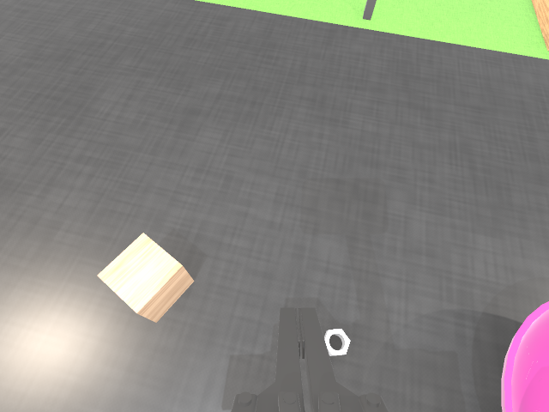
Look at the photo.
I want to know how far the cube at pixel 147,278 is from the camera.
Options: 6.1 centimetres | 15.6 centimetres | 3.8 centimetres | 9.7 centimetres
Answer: 15.6 centimetres
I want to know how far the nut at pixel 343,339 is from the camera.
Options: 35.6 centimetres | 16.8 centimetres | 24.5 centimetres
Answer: 16.8 centimetres
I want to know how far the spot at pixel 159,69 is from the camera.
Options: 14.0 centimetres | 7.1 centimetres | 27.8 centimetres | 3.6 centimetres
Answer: 27.8 centimetres
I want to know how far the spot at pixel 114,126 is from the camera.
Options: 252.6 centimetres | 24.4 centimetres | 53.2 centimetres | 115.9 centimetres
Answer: 24.4 centimetres
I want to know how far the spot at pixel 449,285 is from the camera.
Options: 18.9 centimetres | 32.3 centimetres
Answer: 18.9 centimetres
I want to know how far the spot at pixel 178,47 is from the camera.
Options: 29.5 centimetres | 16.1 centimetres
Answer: 29.5 centimetres
